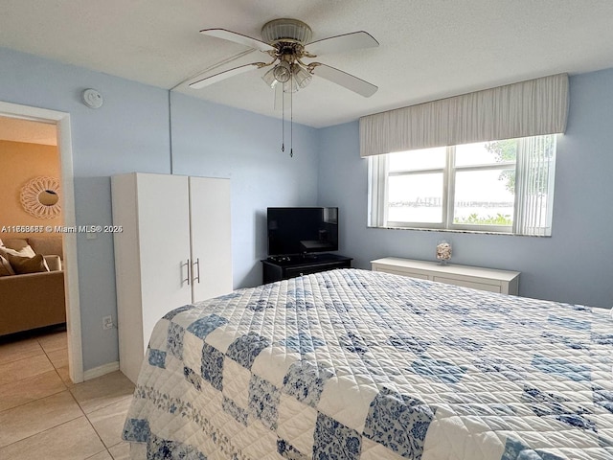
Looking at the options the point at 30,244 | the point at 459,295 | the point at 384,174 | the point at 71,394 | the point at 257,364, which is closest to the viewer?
the point at 257,364

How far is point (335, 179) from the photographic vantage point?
4.44 m

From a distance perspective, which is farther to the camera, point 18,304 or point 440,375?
point 18,304

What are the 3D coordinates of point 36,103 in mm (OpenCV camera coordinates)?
(-1945, -909, 2326)

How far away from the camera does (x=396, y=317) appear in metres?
1.59

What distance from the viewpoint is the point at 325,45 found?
174 centimetres

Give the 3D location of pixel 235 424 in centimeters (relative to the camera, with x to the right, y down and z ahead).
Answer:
(-28, 75, 125)

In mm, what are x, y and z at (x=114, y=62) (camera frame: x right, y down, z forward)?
(-1438, -1251, 2414)

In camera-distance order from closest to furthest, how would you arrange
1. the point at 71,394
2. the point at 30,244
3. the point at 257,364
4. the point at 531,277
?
1. the point at 257,364
2. the point at 71,394
3. the point at 531,277
4. the point at 30,244

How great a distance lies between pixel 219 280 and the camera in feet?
9.70

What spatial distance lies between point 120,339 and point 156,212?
1.19m

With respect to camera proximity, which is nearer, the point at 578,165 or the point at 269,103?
the point at 578,165

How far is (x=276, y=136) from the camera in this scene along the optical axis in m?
4.03

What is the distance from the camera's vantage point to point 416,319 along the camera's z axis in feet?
5.14

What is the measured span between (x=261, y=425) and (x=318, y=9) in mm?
2005

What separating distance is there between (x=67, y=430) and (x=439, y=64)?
3.57 m

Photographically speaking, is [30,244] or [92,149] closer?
[92,149]

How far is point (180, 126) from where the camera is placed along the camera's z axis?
313 centimetres

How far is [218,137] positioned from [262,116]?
2.26 feet

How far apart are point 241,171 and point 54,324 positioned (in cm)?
261

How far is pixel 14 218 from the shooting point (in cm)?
521

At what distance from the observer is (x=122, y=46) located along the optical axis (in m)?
2.17

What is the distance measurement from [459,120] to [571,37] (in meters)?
1.18
